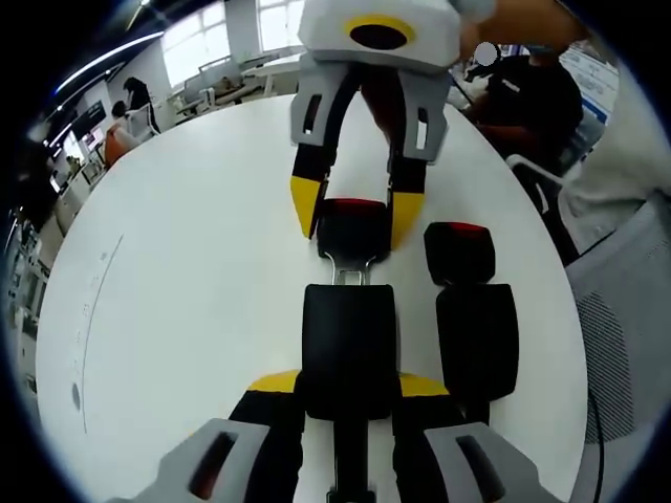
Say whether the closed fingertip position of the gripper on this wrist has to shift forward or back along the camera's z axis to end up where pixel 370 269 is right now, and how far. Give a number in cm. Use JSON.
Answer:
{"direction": "forward", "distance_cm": 4.6}

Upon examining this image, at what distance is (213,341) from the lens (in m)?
0.129

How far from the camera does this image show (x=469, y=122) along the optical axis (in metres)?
0.356

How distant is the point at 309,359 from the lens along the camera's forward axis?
0.098 m

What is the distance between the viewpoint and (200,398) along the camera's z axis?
10.5 centimetres

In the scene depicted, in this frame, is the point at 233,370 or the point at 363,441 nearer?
the point at 363,441

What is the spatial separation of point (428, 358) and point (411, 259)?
3.00 inches

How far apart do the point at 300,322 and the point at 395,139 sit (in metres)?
0.136

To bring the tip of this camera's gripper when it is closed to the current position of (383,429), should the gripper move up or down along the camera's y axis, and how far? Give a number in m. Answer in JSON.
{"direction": "down", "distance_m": 0.040}

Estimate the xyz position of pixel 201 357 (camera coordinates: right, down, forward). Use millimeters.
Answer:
(-99, 63, 121)

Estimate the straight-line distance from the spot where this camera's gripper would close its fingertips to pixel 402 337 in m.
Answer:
0.041

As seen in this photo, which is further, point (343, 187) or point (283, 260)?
point (343, 187)

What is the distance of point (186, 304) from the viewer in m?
0.142

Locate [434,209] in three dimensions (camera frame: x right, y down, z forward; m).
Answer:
(0.088, -0.056, 0.199)

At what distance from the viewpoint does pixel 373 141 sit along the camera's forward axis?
266 mm

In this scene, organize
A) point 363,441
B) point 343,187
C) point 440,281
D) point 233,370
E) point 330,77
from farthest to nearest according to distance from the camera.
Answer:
point 343,187, point 440,281, point 233,370, point 330,77, point 363,441

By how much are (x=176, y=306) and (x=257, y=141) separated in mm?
258

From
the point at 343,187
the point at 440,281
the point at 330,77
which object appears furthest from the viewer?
the point at 343,187

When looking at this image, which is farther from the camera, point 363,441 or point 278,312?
point 278,312

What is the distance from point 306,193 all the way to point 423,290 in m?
0.107

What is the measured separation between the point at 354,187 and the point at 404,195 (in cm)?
8.7

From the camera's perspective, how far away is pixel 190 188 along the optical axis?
0.225 m

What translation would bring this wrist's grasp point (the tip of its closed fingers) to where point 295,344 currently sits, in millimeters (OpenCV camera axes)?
(-35, -9, 18)

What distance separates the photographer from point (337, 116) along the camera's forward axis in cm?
12.4

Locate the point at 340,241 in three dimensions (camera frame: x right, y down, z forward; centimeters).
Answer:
(-0.3, -1.7, 15.5)

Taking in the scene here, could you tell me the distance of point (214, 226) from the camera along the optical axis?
18.6 centimetres

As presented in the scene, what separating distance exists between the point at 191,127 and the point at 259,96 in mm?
2303
